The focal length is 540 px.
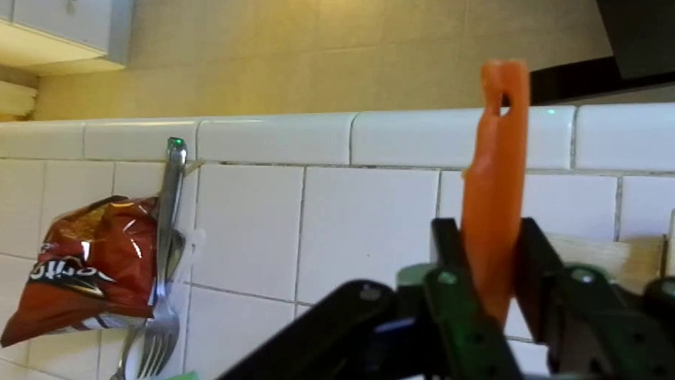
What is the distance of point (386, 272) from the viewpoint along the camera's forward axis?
378 mm

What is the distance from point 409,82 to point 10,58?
176.6cm

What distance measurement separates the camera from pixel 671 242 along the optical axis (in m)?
0.237

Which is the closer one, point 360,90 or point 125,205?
point 125,205

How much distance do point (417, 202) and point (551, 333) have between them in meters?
0.241

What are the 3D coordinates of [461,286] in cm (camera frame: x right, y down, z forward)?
(2.8, 2.2, 12.2)

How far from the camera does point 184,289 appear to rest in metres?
0.485

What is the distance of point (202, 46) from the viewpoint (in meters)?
2.054

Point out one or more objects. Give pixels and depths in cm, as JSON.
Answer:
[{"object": "red chip bag", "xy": [94, 265], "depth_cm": 48.6}]

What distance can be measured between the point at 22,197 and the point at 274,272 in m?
0.359

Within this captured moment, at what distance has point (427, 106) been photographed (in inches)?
59.63

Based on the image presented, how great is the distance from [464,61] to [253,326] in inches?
46.97

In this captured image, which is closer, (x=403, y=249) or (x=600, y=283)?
(x=600, y=283)

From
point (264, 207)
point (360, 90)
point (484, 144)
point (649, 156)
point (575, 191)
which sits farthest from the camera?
point (360, 90)

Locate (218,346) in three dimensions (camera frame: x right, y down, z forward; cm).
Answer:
(-9.7, 13.0, 46.0)

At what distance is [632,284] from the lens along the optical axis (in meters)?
0.271

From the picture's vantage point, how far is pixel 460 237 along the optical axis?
151mm

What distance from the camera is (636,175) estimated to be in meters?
0.295
